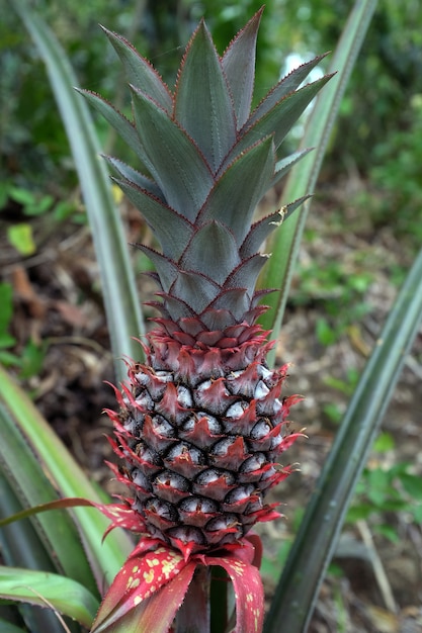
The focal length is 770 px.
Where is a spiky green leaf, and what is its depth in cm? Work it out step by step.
Position in the image: (204, 99)
Edges: (200, 22), (215, 170)
Span in the image = sqrt((215 - 200)^2 + (170 - 22)^2) = 149 px
True span: about 7.2 cm
Depth = focal length * true span / span in the image = 770 * 7.2 / 149 = 37.2 cm
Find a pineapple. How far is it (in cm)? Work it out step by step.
Position in the image: (206, 293)
Edges: (194, 552), (202, 22)
Span in the image = sqrt((202 - 194)^2 + (552 - 22)^2) = 530 px
True span: about 26.1 cm
Depth = focal length * true span / span in the image = 770 * 26.1 / 530 = 37.9 cm
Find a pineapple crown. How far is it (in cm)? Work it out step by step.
Position in the image: (207, 172)
Edges: (204, 23), (207, 330)
Span in the image = sqrt((207 - 204)^2 + (330 - 23)^2) = 307 px
True span: about 15.1 cm
Depth = focal length * true span / span in the image = 770 * 15.1 / 307 = 37.9 cm
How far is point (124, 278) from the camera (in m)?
0.522
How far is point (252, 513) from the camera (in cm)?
38.9
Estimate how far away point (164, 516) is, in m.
0.380
